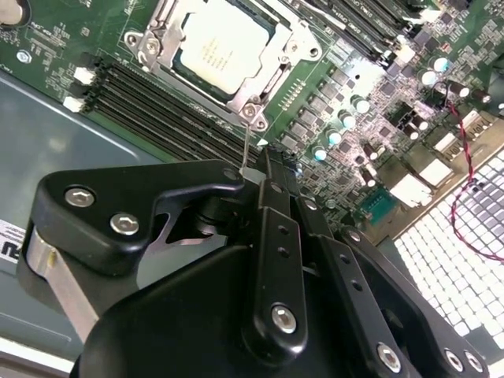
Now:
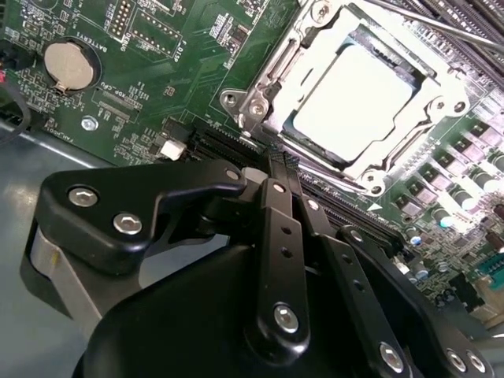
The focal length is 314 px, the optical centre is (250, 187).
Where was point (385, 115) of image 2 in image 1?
[251, 54]
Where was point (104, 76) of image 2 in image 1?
[33, 17]
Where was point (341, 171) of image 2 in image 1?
[226, 105]
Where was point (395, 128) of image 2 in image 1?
[262, 67]
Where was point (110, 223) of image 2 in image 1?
on the gripper
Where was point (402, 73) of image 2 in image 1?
[260, 20]
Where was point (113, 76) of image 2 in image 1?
[41, 17]
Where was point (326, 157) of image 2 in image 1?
[213, 92]
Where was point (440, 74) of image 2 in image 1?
[292, 23]
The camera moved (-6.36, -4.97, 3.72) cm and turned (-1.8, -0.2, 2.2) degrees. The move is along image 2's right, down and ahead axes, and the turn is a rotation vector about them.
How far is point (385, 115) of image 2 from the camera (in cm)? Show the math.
In image 1: (251, 54)
Lens distortion: small
Without the rotation = (251, 54) rotated by (1.8, 0.2, -2.2) degrees = (247, 42)
Shift in x = 247 - 385 = -138 px
Pixels from centre = 247 - 250 = -3 px
Depth = (focal length * move right - pixels from centre * move ahead) / shift = (314 * (-6.36) - (-3) * 3.72) / (-138) = (-1997.04 - (-11.16)) / (-138) = -1985.88 / (-138) = 14.4 cm
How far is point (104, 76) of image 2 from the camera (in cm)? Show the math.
In image 1: (33, 17)
Lens distortion: small
Without the rotation = (33, 17) rotated by (1.8, 0.2, -2.2) degrees = (24, 13)
Shift in x = 24 - 104 = -80 px
Pixels from centre = 24 - 250 = -226 px
Depth = (focal length * move right - pixels from centre * move ahead) / shift = (314 * (-6.36) - (-226) * 3.72) / (-80) = (-1997.04 - (-840.72)) / (-80) = -1156.32 / (-80) = 14.5 cm
